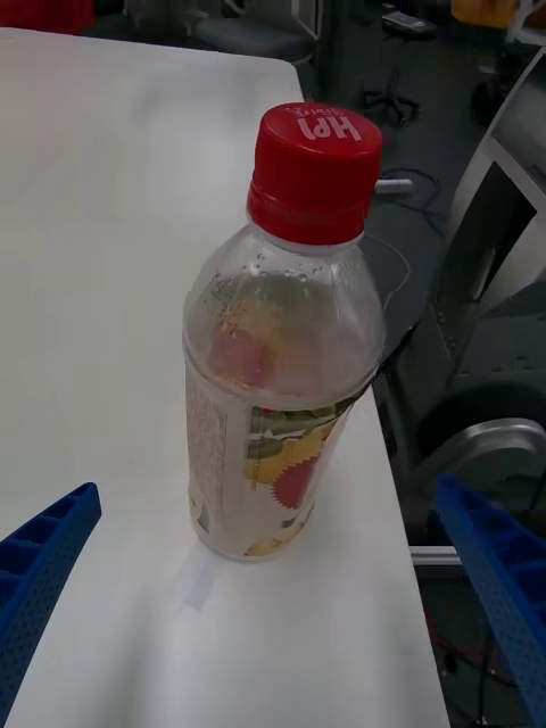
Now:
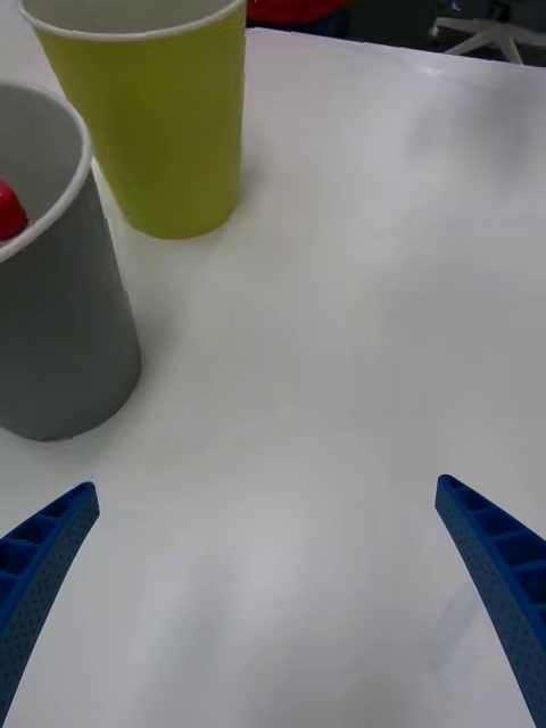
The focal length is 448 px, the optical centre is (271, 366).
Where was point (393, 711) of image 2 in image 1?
[134, 702]
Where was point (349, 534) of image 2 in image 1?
[64, 476]
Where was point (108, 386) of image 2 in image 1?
out of view
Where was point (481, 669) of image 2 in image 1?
[260, 593]
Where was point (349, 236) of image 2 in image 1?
[73, 178]
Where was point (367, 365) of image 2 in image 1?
[93, 290]
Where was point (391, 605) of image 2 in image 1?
[129, 551]
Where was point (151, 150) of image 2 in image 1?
out of view
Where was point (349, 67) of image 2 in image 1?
[77, 54]
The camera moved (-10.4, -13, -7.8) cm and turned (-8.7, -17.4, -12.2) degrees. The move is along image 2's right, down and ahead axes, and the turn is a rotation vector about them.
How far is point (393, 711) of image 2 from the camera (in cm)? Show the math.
Same point in image 1: (134, 702)
Lens distortion: small
With the camera's turn undone = (134, 702) rotated by (8.7, 17.4, 12.2) degrees = (228, 573)
Shift in x = 228 - 393 = -165 px
Pixels from centre = 228 - 271 = -43 px
Depth = (focal length * move right - pixels from centre * move ahead) / shift = (448 * (-10.4) - (-43) * (-7.8)) / (-165) = (-4659.2 - 335.4) / (-165) = -4994.6 / (-165) = 30.3 cm
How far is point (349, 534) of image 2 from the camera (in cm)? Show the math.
Same point in image 1: (64, 476)
Lens distortion: small
With the camera's turn undone = (64, 476) rotated by (8.7, 17.4, 12.2) degrees = (205, 372)
Shift in y = 372 - 534 = -162 px
Pixels from centre = 372 - 366 = 6 px
Depth = (focal length * move down - pixels from centre * move ahead) / shift = (448 * (-13) - 6 * (-7.8)) / (-162) = (-5824 - (-46.8)) / (-162) = -5777.2 / (-162) = 35.7 cm
